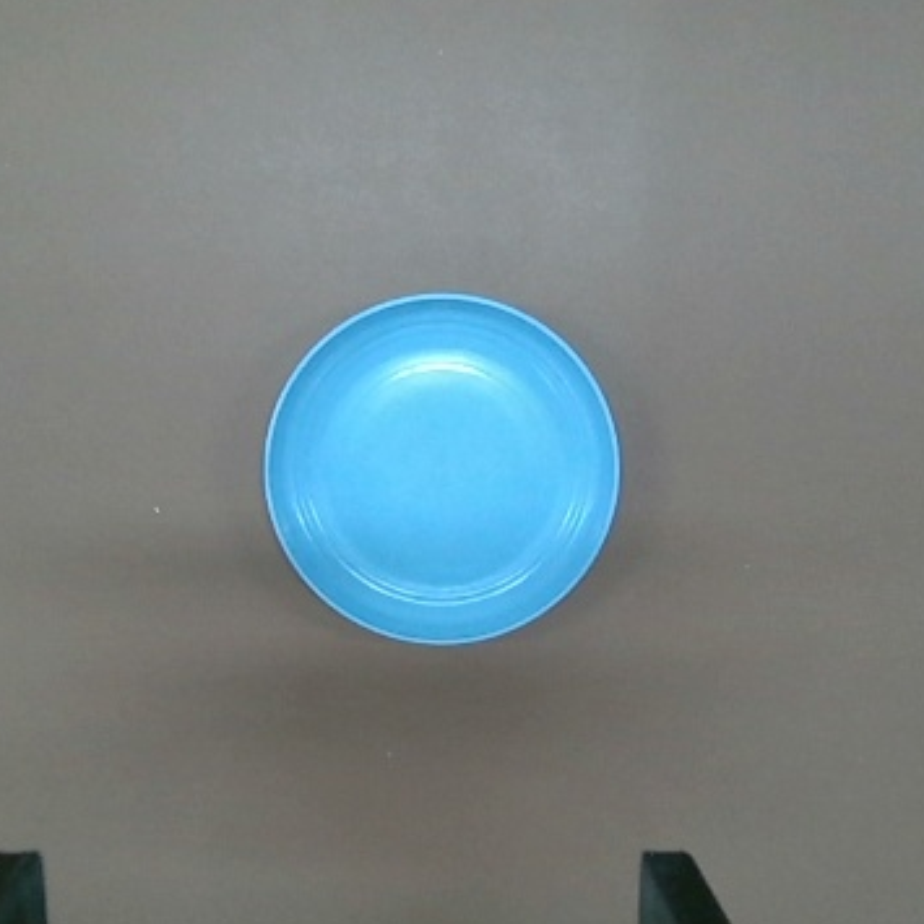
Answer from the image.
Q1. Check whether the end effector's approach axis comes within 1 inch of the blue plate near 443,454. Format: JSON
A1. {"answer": false}

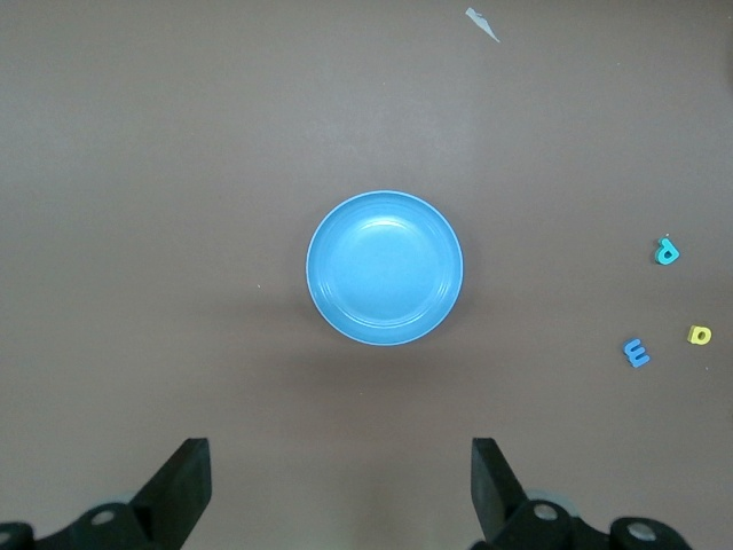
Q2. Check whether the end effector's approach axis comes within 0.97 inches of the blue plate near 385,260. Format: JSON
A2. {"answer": false}

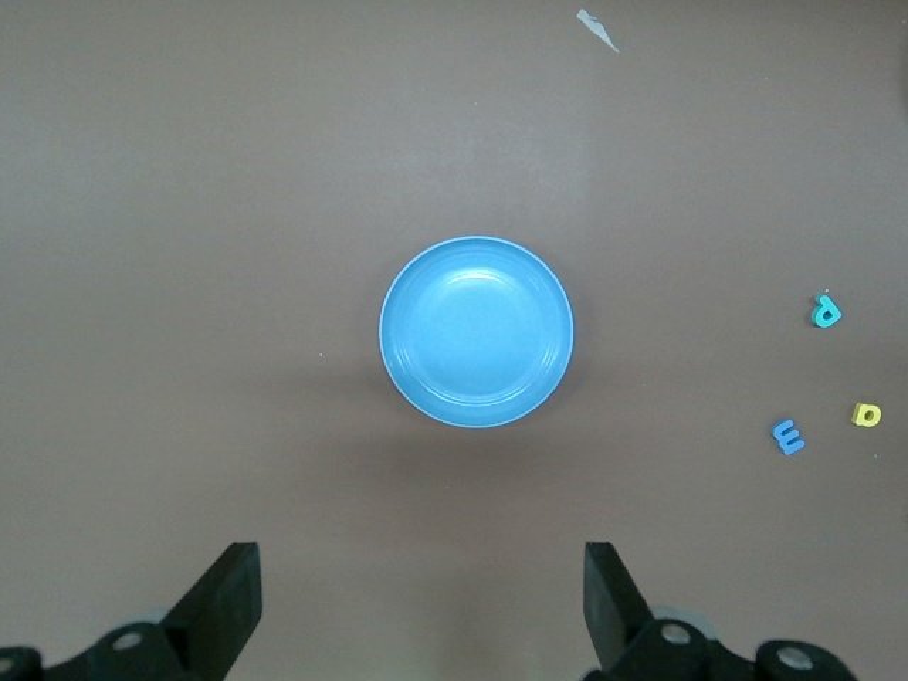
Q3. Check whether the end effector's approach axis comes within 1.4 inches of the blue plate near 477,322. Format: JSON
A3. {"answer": false}

